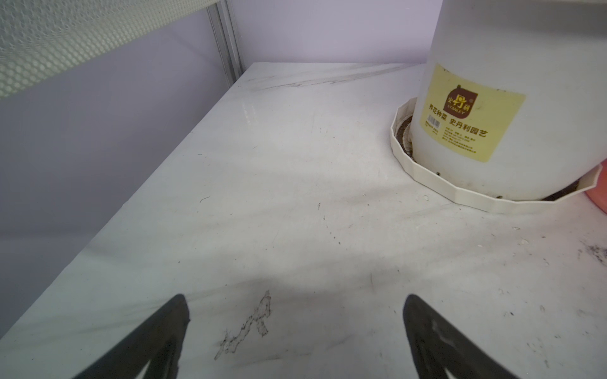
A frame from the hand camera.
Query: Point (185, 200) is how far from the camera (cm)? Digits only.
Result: 22.2
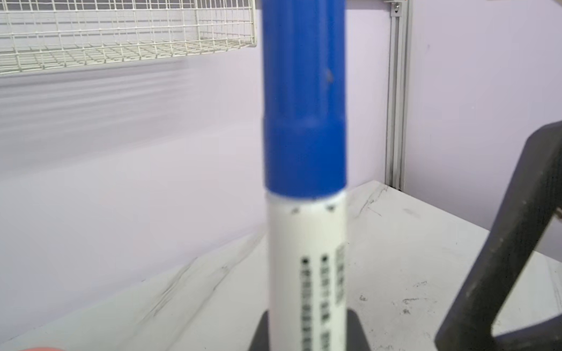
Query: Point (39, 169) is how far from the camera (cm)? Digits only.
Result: 43.9
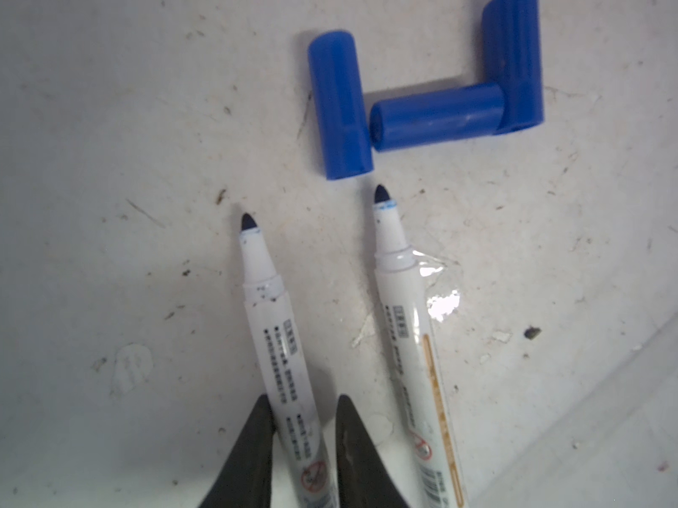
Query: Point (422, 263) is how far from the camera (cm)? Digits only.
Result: 10.0
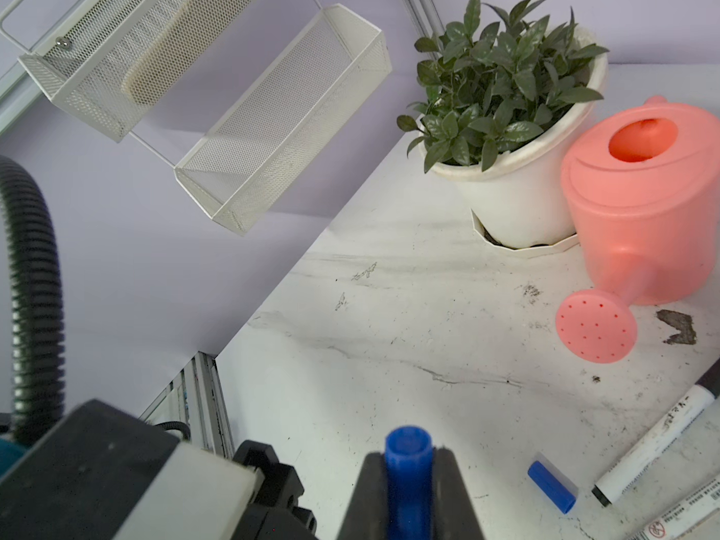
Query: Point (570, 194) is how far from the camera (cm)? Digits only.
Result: 22.6
